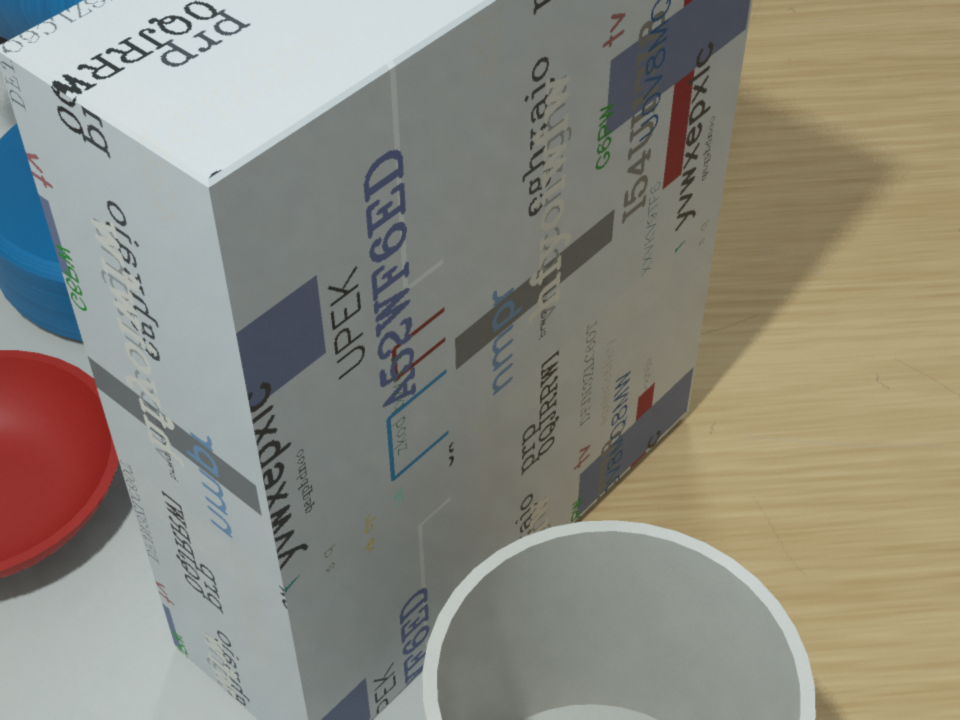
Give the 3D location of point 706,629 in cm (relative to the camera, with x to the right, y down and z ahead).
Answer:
(5.4, 6.4, 34.2)

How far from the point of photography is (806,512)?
17.21 inches

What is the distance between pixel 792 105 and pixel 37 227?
0.293 m

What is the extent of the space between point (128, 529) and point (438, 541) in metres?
0.116

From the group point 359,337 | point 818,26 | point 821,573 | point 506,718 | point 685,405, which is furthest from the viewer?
point 818,26

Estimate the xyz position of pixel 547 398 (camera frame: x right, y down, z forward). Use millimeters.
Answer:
(17, 10, 371)

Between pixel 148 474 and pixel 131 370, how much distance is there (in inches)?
1.56

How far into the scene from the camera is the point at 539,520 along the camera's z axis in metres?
0.409

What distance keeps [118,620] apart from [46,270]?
11.9 centimetres

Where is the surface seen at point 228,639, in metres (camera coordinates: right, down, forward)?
(-0.063, 0.070, 0.364)

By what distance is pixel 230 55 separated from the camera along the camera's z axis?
253 mm

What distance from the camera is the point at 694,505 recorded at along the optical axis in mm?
439

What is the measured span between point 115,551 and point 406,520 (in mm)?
123

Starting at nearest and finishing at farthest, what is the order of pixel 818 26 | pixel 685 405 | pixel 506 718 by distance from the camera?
1. pixel 506 718
2. pixel 685 405
3. pixel 818 26

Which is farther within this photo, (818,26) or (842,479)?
(818,26)

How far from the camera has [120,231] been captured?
264 mm

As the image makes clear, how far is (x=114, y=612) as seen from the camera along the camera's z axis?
0.411m

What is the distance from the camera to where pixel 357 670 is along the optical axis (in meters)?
0.365

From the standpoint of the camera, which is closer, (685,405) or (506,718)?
(506,718)

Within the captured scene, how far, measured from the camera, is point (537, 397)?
366 millimetres

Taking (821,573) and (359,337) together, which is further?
(821,573)

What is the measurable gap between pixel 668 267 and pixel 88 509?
6.92 inches

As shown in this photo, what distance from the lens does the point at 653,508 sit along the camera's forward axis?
0.438 metres
